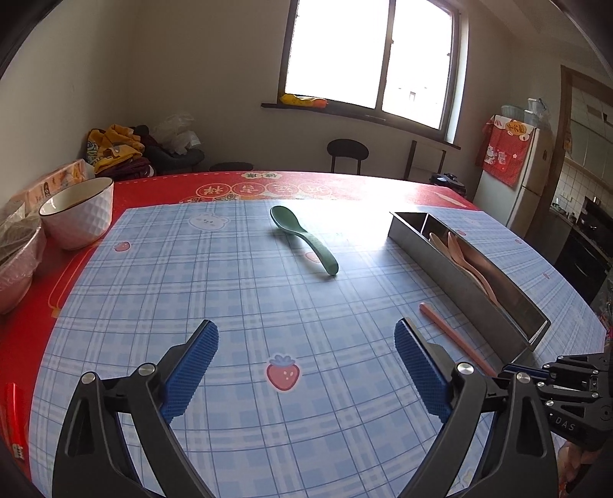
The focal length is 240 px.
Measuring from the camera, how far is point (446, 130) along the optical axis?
59.22 inches

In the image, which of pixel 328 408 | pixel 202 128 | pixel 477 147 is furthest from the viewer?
pixel 477 147

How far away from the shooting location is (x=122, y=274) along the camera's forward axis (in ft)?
0.700

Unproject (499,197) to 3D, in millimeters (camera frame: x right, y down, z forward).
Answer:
(1568, -464, 1371)

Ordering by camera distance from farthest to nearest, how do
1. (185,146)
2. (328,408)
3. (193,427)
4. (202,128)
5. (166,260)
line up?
(202,128) → (185,146) → (166,260) → (328,408) → (193,427)

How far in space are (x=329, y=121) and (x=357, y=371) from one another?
1.342m

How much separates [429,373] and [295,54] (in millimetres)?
1561

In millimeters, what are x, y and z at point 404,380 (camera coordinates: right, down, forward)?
(81, 101, 159)

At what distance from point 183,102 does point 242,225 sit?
3.556 ft

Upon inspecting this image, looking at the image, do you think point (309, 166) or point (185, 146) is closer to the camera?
point (185, 146)

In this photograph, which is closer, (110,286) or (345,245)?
(110,286)

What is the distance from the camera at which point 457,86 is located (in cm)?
124.3

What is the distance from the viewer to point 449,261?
24.3cm

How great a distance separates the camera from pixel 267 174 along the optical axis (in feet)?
1.845

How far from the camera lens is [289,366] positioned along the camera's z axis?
0.165 metres

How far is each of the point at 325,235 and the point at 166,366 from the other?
0.290 m

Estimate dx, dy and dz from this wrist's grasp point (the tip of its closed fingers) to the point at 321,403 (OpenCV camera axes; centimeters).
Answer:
(1.2, 6.9, 1.1)

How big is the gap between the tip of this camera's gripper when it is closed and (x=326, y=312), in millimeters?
91

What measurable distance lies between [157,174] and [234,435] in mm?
989

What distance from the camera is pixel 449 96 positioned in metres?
1.332

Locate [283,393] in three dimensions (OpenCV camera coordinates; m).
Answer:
(-0.015, 0.098, 0.145)

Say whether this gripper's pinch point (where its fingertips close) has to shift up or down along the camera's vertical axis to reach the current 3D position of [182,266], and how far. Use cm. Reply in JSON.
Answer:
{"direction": "up", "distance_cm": 2.1}

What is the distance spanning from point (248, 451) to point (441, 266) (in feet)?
0.910

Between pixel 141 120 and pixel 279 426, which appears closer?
pixel 279 426

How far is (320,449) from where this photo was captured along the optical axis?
11.2 cm

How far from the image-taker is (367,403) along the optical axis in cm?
14.2

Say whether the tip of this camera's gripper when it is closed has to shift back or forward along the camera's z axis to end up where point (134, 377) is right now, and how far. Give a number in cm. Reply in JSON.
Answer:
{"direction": "back", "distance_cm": 7.5}
